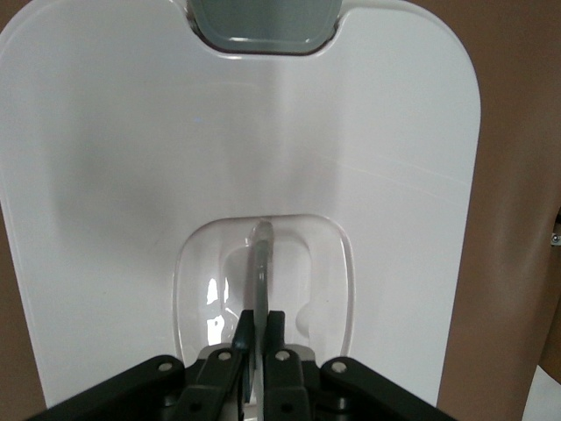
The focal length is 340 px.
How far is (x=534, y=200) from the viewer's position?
41.7 centimetres

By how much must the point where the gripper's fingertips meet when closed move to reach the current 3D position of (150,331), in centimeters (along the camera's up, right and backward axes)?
(0.1, -5.9, -1.3)

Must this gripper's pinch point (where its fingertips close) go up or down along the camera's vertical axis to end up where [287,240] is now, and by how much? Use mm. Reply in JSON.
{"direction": "up", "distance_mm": 49}

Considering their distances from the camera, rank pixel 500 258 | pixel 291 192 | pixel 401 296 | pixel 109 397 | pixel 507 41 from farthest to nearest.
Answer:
pixel 500 258
pixel 507 41
pixel 401 296
pixel 291 192
pixel 109 397

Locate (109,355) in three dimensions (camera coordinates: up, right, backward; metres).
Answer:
(-0.075, -0.093, -0.179)

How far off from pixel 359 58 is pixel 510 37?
0.319 m

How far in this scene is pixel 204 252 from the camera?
0.169m

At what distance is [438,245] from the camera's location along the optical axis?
0.183m

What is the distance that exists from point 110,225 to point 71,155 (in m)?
0.035

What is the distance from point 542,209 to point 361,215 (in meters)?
0.376

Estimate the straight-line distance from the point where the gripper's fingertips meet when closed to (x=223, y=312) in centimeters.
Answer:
2.6

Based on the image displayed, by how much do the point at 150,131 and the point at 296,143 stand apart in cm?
6.6

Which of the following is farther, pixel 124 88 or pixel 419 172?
pixel 419 172

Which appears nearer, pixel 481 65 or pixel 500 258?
pixel 481 65

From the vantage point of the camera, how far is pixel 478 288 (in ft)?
1.460

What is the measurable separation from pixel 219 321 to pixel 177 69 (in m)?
0.123

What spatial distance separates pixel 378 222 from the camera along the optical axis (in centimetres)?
17.6

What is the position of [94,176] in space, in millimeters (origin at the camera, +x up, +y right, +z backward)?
(17, -85, -152)

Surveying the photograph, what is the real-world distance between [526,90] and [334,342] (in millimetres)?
371

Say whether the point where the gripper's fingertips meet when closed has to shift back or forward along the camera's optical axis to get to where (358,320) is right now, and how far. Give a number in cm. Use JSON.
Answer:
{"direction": "forward", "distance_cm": 2.7}

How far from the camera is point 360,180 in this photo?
16.8 cm

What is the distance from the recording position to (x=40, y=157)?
0.478ft

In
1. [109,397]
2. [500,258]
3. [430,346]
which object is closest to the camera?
[109,397]

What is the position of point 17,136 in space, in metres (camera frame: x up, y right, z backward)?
(0.033, -0.112, -0.142)

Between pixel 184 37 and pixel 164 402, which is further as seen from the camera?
pixel 184 37

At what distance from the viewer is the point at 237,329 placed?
0.141m

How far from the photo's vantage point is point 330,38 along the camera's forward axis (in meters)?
0.145
